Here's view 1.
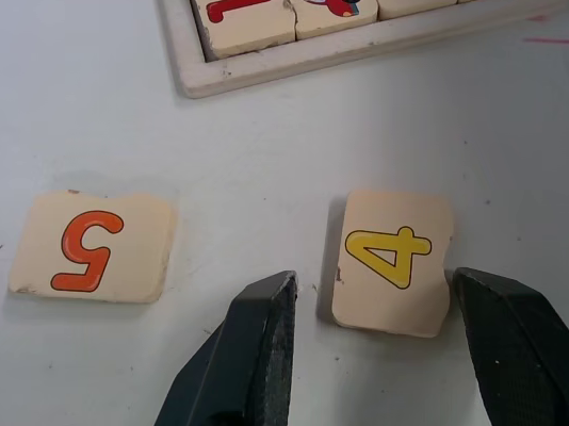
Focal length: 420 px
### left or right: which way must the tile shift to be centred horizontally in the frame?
Right.

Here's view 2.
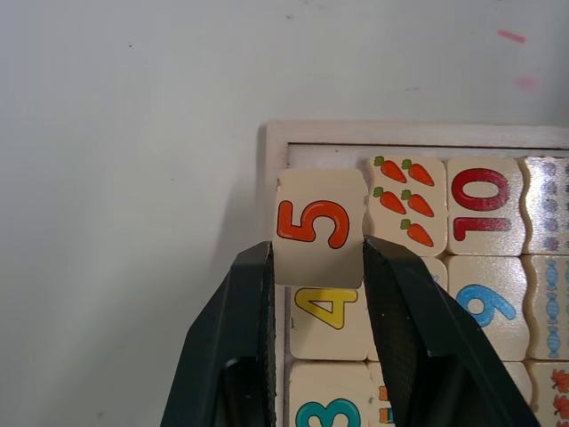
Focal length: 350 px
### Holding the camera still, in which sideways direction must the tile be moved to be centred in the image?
Left.

